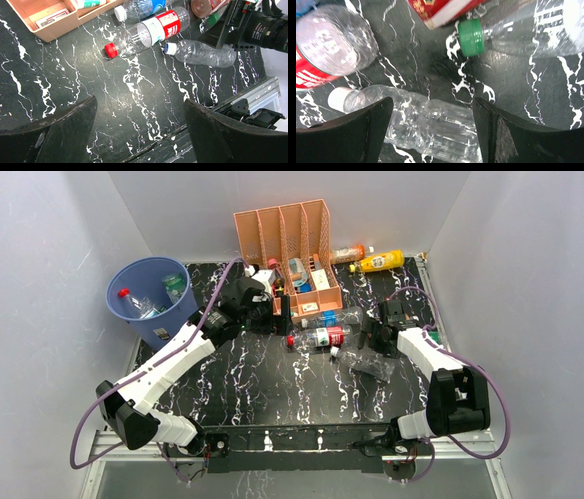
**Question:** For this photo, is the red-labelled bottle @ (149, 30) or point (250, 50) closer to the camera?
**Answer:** The red-labelled bottle @ (149, 30).

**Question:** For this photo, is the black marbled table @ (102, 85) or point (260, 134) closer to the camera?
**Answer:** Point (260, 134).

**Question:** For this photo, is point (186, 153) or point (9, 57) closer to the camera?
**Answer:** Point (9, 57).

